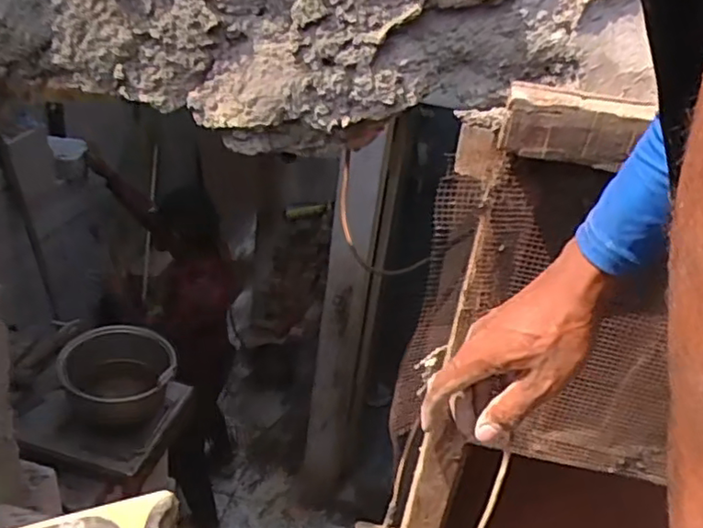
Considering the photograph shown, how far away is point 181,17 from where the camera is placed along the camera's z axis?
0.648 m

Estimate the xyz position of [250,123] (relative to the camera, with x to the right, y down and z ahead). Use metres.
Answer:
(-0.109, -0.151, 0.677)

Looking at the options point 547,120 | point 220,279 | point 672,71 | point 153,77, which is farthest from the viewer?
point 220,279

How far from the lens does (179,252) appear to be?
2.128 meters

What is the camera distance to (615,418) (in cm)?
74.2

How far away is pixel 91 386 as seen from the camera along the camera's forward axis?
1614mm

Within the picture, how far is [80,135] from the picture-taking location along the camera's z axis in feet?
7.280

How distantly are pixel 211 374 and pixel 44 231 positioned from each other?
71.5cm

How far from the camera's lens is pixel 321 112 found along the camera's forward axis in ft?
2.186

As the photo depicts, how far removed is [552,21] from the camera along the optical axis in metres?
0.586

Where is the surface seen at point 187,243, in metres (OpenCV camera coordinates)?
(-0.565, -0.071, 2.176)

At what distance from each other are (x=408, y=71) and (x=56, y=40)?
1.273 feet

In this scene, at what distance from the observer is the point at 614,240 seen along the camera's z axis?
40.2cm

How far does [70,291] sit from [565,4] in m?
1.963

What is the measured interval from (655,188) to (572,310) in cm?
9.5

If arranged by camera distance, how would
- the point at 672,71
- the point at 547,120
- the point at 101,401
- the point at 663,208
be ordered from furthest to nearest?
the point at 101,401, the point at 547,120, the point at 663,208, the point at 672,71

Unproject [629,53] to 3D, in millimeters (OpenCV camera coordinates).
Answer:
(258, -196, 587)

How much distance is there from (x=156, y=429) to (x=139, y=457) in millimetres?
84

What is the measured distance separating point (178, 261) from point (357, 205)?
2.197 ft

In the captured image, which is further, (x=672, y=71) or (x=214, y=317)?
(x=214, y=317)

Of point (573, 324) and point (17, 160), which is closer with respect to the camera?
point (573, 324)

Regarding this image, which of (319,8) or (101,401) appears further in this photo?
(101,401)

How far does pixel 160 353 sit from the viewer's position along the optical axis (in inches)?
65.70
